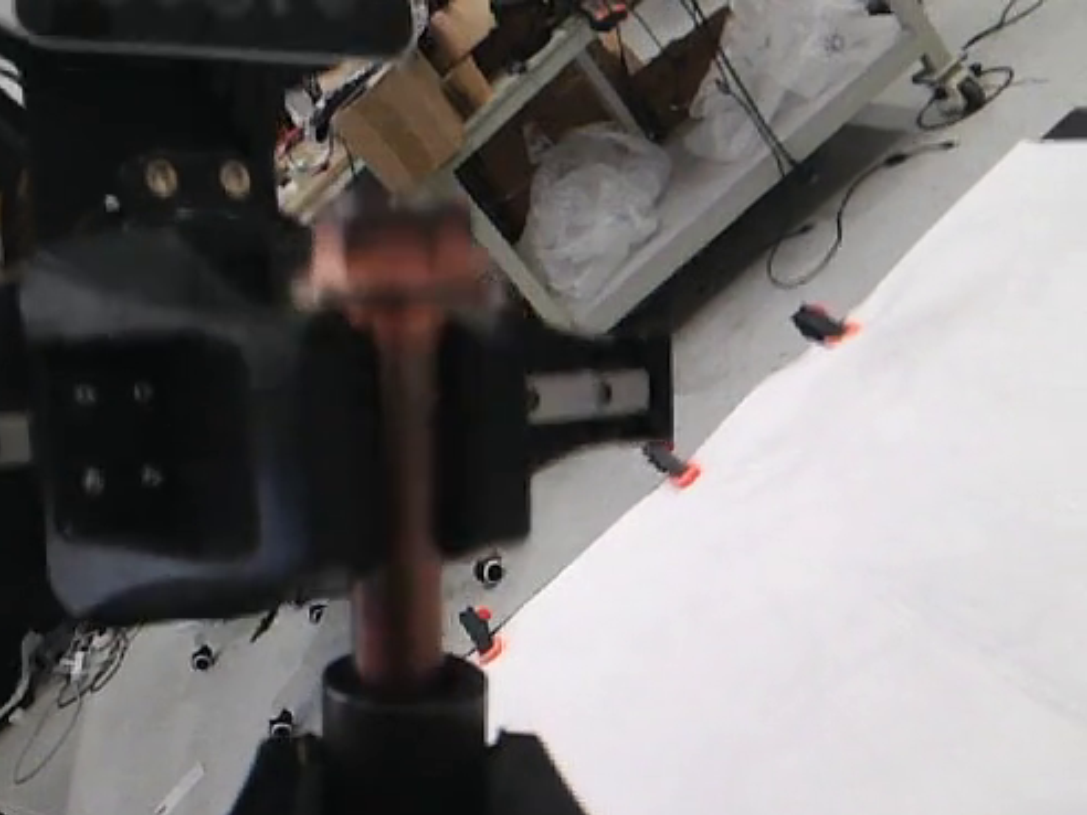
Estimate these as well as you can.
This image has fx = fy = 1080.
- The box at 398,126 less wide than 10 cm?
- nope
